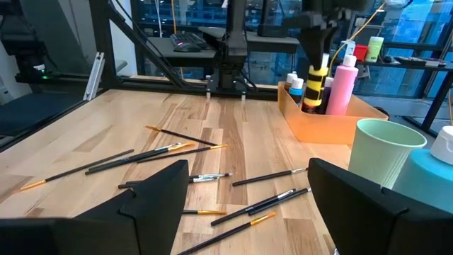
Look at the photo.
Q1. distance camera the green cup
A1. 277 millimeters

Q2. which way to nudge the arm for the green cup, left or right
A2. Right

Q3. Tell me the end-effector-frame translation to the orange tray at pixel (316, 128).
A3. Right: 164 millimeters, down: 111 millimeters, forward: 341 millimeters

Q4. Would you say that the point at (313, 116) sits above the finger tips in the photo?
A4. Yes

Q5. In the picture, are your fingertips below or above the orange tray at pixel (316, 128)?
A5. Below

